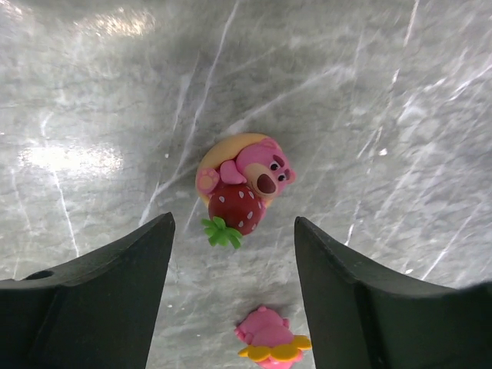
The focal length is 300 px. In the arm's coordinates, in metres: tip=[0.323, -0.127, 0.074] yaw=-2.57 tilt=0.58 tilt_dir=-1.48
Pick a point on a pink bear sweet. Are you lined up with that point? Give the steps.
Pink bear sweet: pixel (274, 347)
Spot straight below the gripper: (226, 209)
Error right in the image ≈ 0.035 m
Error up in the image ≈ -0.121 m
Image right, in the arm's axes = (cos(yaw), sin(yaw)) = (cos(-2.57), sin(-2.57)) = (-0.841, -0.541)
Image up, in the arm's axes = (-sin(yaw), cos(yaw)) = (0.541, -0.841)
Move = error right × image right + error up × image up = 0.035 × (-0.841, -0.541) + (-0.121) × (0.541, -0.841) = (-0.095, 0.083) m
Goal = tip + move = (0.323, -0.127) + (-0.095, 0.083) = (0.228, -0.044) m
Distance to move = √((-0.095)² + 0.083²) = 0.126 m
Lined up (within 0.02 m)? 0.126 ≥ 0.02, so no
